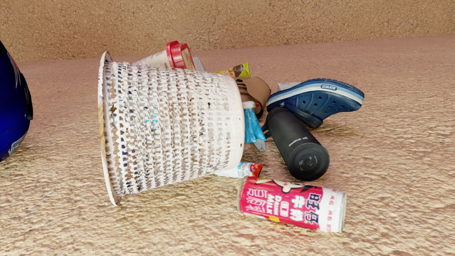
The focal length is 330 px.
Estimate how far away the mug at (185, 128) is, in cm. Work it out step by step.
Opposite edges: (187, 100), (187, 149)
Actual span across the view ~ 10.7 cm
Span in the image = 149 - 100 = 49 px
Depth = focal length * actual span / span in the image = 330 * 10.7 / 49 = 72.1 cm
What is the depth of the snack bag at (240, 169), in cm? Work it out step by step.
Opposite edges: (215, 173), (258, 176)
Actual span across the view ~ 7.5 cm
Span in the image = sqrt((258 - 215)**2 + (176 - 173)**2) = 43 px
Depth = focal length * actual span / span in the image = 330 * 7.5 / 43 = 57.6 cm
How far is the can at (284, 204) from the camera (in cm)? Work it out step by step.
Opposite edges: (237, 195), (345, 213)
Actual span across the view ~ 14.2 cm
Span in the image = sqrt((345 - 237)**2 + (213 - 195)**2) = 109 px
Depth = focal length * actual span / span in the image = 330 * 14.2 / 109 = 43.0 cm
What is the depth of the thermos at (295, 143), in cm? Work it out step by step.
Opposite edges: (267, 114), (322, 175)
Actual span across the view ~ 15.9 cm
Span in the image = sqrt((322 - 267)**2 + (175 - 114)**2) = 82 px
Depth = focal length * actual span / span in the image = 330 * 15.9 / 82 = 64.0 cm
